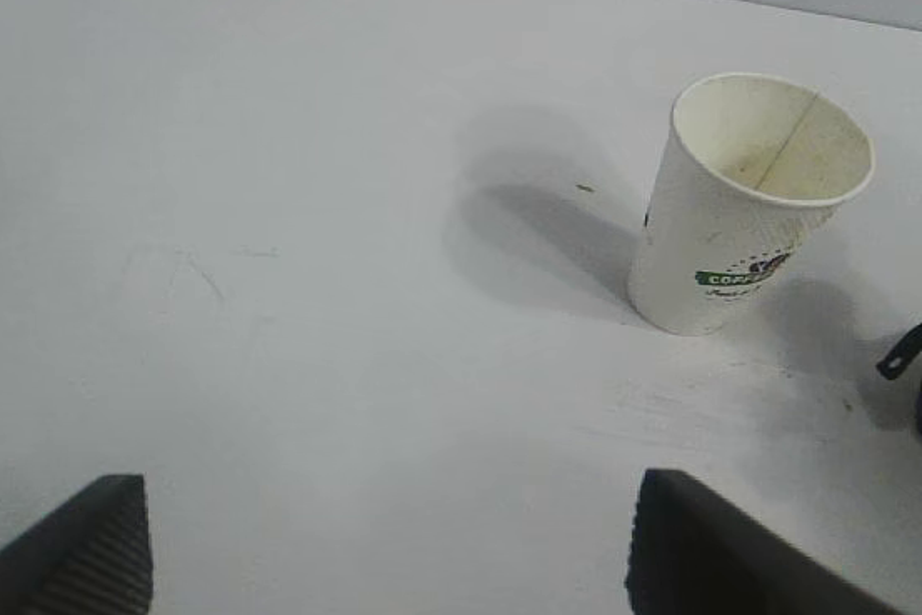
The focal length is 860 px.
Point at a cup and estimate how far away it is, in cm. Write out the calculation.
Location: (764, 155)
Opposite edges: (668, 140), (788, 258)
Size in the image = √((788 - 668)² + (258 - 140)²) = 168 px
Actual size ≈ 7.6 cm
Depth = focal length · actual size / size in the image = 860 · 7.6 / 168 = 38.9 cm
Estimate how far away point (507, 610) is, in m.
0.357
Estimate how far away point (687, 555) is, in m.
0.105
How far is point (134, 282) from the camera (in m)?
0.451
